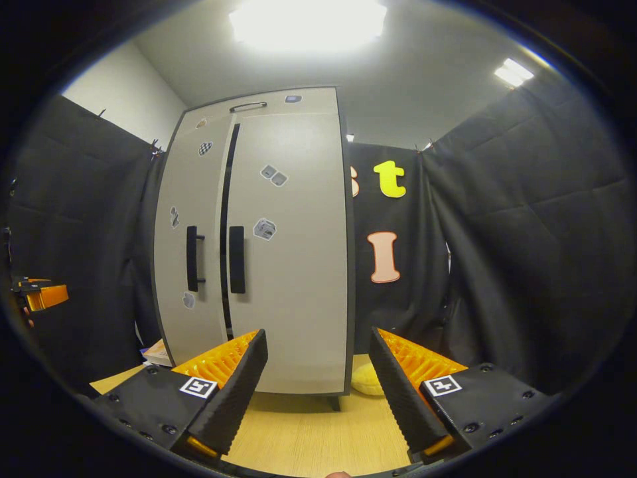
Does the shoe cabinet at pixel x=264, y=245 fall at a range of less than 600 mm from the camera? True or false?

True.

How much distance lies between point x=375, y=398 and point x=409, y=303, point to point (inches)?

27.4 in.

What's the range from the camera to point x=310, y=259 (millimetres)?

422 mm.

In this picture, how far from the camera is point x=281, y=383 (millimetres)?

392 mm.

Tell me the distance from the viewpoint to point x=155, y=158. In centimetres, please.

104.4 cm.

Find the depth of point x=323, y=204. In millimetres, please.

430 mm.

